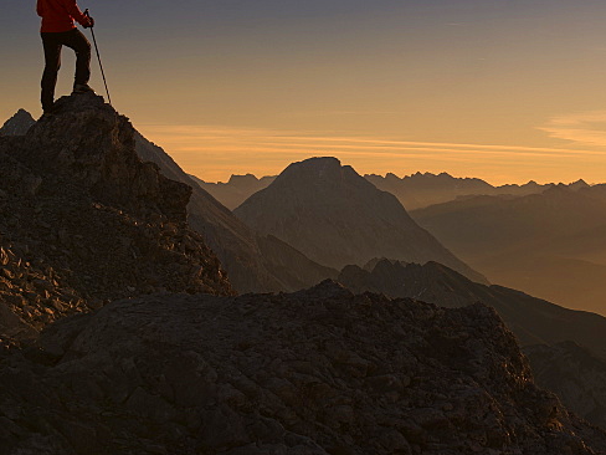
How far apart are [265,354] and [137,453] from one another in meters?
4.13

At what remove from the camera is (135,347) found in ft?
53.6

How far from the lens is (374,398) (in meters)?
16.8

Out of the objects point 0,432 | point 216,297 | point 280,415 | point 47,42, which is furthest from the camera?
point 47,42

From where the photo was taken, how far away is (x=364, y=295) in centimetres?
2056

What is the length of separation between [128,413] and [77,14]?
564 inches

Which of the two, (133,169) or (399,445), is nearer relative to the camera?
(399,445)

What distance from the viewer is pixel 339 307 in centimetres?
1959

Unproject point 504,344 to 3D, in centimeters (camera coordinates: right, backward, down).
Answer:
(557, -2097, 325)

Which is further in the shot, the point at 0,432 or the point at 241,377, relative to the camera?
the point at 241,377

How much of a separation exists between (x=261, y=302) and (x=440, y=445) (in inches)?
230

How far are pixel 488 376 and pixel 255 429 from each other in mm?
7206

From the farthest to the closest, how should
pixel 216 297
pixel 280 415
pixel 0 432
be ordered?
1. pixel 216 297
2. pixel 280 415
3. pixel 0 432

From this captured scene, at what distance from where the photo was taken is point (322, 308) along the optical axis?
19369mm

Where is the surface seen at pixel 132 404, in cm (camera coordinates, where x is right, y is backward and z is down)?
(-307, -1471, 325)

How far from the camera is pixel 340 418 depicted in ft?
51.7

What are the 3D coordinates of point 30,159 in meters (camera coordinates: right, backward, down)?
(-8.50, -26.57, -2.08)

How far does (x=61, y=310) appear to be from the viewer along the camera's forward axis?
19.9m

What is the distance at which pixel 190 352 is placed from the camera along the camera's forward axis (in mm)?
16179

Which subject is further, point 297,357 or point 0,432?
point 297,357

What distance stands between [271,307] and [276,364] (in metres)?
2.86

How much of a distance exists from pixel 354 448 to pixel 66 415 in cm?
531

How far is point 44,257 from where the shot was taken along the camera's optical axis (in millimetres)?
21761
